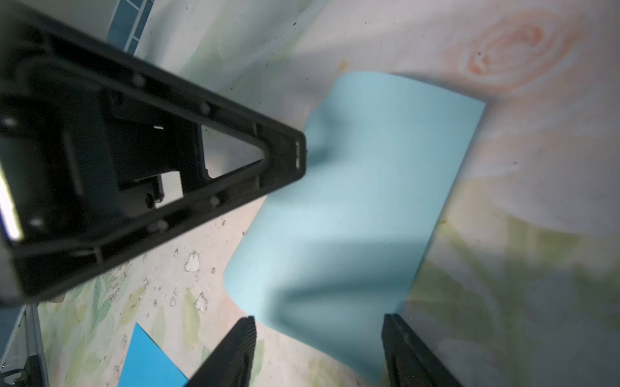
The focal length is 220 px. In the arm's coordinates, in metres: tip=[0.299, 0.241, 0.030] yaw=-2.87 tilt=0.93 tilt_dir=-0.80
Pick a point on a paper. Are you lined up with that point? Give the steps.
Paper: pixel (369, 200)
Spot straight below the gripper: (334, 318)
Error right in the picture ≈ 0.023 m
Error up in the picture ≈ 0.054 m
Picture right, in the arm's axes = (cos(yaw), sin(yaw)) = (cos(-2.87), sin(-2.87)) = (-0.963, -0.268)
Picture up, in the arm's axes = (-sin(yaw), cos(yaw)) = (0.268, -0.963)
Move = error right × picture right + error up × picture up = 0.023 × (-0.963, -0.268) + 0.054 × (0.268, -0.963) = (-0.008, -0.058) m
Target = tip + move = (0.299, 0.241) + (-0.008, -0.058) = (0.291, 0.183) m
Distance to move = √((-0.008)² + (-0.058)²) = 0.059 m
Lined up (within 0.02 m)? 0.059 ≥ 0.02, so no
